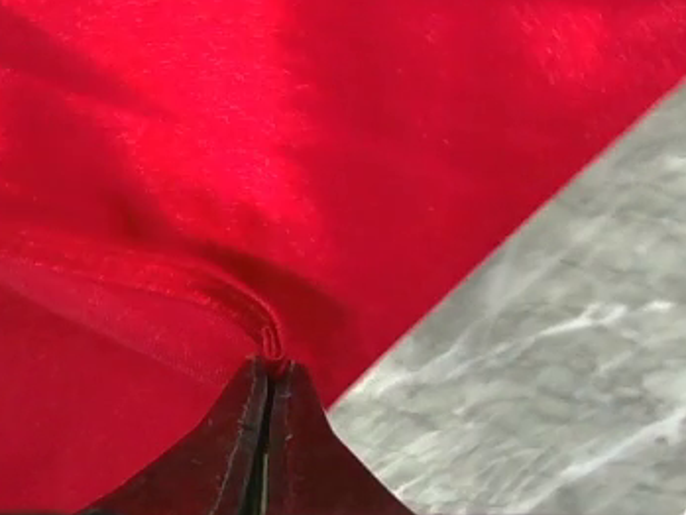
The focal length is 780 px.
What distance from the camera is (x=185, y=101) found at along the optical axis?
0.591ft

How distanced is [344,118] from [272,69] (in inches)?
0.83

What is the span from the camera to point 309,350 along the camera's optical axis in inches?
8.24

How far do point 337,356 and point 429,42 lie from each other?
8.5cm

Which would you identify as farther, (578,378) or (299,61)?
(578,378)

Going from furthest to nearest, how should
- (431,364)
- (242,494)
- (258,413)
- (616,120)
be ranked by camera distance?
(431,364) > (616,120) > (258,413) > (242,494)

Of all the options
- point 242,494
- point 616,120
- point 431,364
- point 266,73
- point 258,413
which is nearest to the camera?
point 242,494

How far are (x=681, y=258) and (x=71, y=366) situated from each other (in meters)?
0.18

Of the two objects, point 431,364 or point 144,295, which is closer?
point 144,295

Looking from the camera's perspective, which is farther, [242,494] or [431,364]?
[431,364]

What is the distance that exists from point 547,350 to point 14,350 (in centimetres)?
15.3

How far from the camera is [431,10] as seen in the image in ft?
0.60

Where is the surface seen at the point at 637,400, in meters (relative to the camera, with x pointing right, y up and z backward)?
(0.094, -0.046, -0.251)

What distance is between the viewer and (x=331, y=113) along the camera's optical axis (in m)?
0.19

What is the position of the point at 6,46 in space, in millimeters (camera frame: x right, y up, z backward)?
(-74, 47, -168)

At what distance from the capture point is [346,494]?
0.08 meters

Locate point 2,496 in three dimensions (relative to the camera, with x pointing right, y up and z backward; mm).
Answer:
(-97, -68, -213)

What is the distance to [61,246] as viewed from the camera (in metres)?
0.19

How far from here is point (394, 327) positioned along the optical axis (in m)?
0.21

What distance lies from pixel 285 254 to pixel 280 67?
0.05 m

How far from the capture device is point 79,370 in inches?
8.00

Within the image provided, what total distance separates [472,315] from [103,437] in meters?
0.11

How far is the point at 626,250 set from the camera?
0.23 metres
